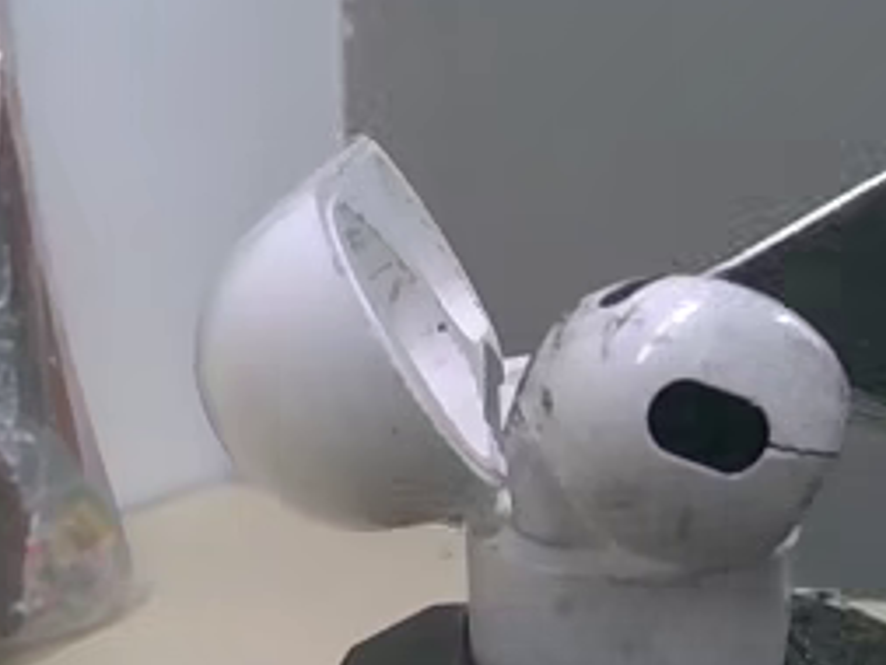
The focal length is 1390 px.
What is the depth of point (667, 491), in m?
0.072
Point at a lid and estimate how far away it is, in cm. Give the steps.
Location: (330, 341)
Edge pixels: (260, 218), (440, 518)
Span in the image = √((440 − 260)² + (518 − 218)²) = 350 px
True span ≈ 2.0 cm
Depth = focal length × true span / span in the image = 1390 × 2.0 / 350 = 7.9 cm
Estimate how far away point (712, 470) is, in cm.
7.1
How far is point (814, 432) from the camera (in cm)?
7.3
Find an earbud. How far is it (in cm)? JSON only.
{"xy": [677, 414], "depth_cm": 7.1}
